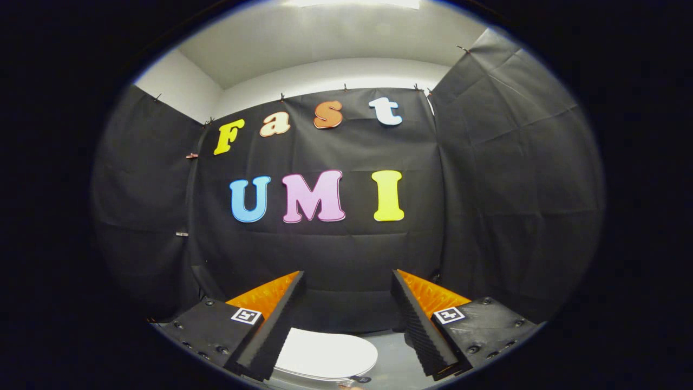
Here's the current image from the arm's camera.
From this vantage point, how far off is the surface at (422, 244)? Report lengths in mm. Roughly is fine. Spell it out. eight hundred seventy-eight millimetres
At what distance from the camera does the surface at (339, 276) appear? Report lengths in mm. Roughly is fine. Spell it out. nine hundred sixteen millimetres
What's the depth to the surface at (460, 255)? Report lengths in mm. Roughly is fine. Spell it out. seven hundred twenty-three millimetres
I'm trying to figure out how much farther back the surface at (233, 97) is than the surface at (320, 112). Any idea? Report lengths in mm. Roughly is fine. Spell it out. one hundred sixty-nine millimetres
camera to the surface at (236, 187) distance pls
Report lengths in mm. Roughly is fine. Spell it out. one thousand seventeen millimetres
